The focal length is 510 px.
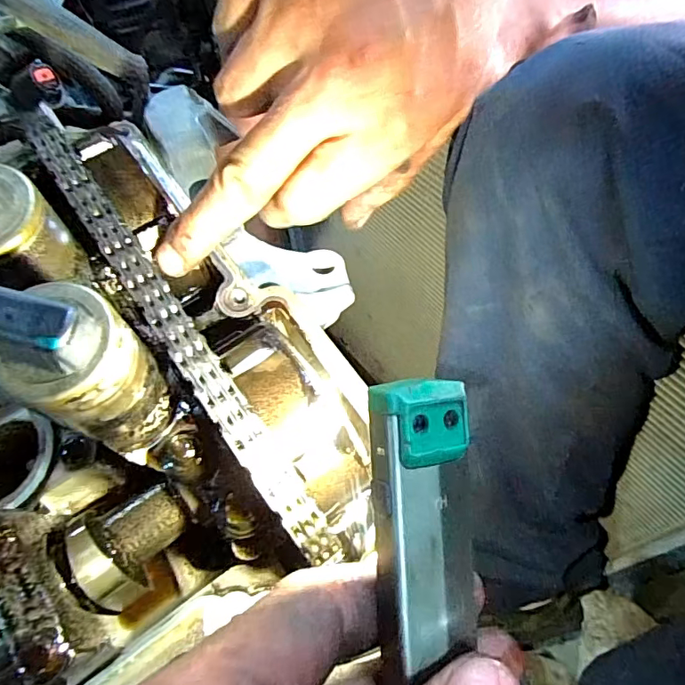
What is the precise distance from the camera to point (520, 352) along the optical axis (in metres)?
0.302

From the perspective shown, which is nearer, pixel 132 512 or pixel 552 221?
pixel 132 512

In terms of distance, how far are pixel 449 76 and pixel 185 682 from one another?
0.562 ft

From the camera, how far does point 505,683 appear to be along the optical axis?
9.9 centimetres

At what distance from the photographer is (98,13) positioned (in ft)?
2.235

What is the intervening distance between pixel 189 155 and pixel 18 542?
0.198 metres

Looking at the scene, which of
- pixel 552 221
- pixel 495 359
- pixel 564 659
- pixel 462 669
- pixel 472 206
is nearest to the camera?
pixel 462 669

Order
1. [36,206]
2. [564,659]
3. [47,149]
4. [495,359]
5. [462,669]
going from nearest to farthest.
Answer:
[462,669], [36,206], [47,149], [495,359], [564,659]

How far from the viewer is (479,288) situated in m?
0.295

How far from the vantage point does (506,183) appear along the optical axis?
0.241 m

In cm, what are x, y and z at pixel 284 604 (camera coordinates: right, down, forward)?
(-1.1, 5.1, 9.8)

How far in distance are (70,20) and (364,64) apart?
0.155m

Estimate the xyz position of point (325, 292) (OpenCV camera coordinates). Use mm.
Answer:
(-9, -26, 263)

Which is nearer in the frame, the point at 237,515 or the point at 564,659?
the point at 237,515

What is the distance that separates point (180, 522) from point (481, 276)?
0.664 feet

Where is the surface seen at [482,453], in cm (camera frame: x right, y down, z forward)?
(10.3, 8.1, 37.2)

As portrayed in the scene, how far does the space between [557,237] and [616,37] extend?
3.46 inches

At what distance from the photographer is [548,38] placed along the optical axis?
1.212ft

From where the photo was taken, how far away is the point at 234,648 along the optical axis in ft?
0.281

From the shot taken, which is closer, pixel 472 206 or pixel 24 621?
pixel 24 621

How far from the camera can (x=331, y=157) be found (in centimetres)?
17.4

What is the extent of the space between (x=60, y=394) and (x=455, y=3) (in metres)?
0.158

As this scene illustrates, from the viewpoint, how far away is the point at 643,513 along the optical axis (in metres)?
0.440
